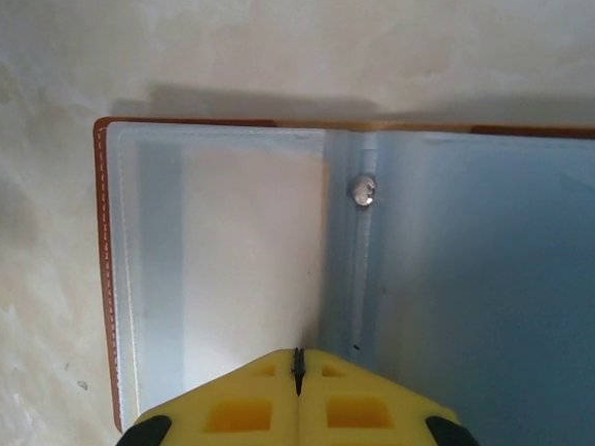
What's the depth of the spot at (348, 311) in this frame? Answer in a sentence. The estimated depth of the spot at (348, 311) from the camera is 9.7 cm.
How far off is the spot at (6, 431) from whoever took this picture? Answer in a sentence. From the look of it, the spot at (6, 431) is 17.9 cm from the camera.
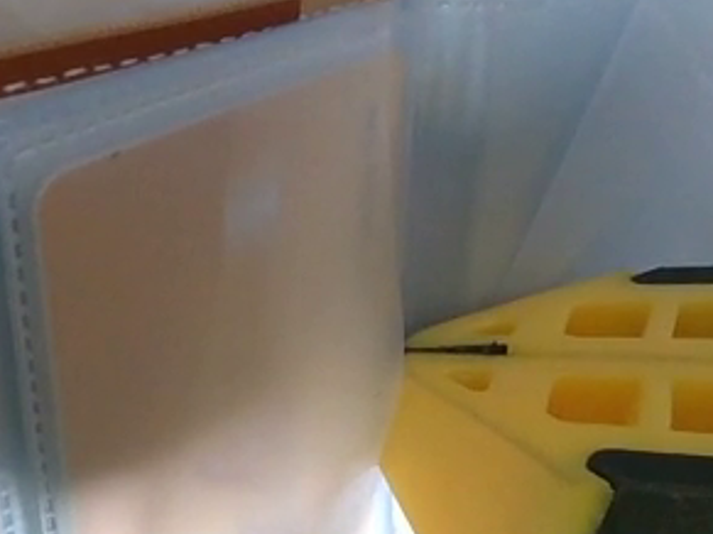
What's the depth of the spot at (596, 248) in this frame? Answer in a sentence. The estimated depth of the spot at (596, 248) from the camera is 15.5 cm.
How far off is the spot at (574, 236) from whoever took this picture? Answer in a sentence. From the look of it, the spot at (574, 236) is 15.0 cm from the camera.
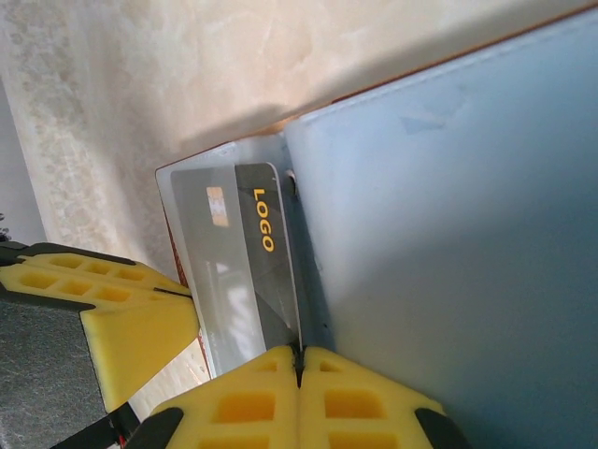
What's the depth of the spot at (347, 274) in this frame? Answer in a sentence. The estimated depth of the spot at (347, 274) from the camera is 7.7 cm.
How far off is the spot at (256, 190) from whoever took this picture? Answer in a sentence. From the look of it, the spot at (256, 190) is 9.0 cm from the camera.
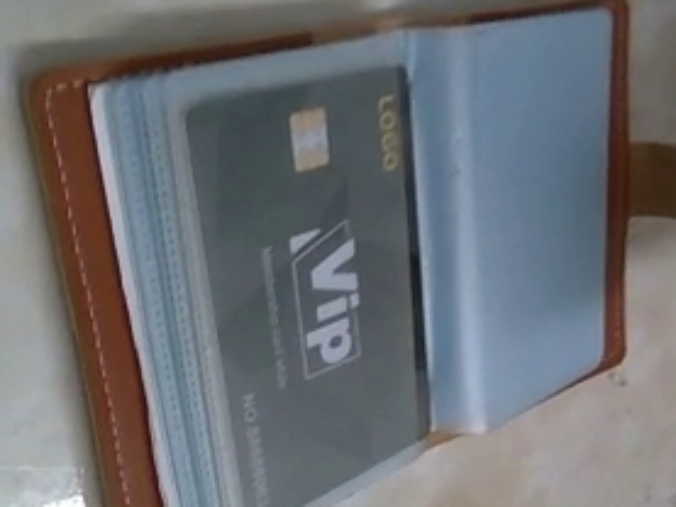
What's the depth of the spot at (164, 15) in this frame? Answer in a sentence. The estimated depth of the spot at (164, 15) from the camera is 17.6 cm.
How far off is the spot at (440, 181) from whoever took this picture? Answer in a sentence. From the look of it, the spot at (440, 181) is 21.3 cm from the camera.
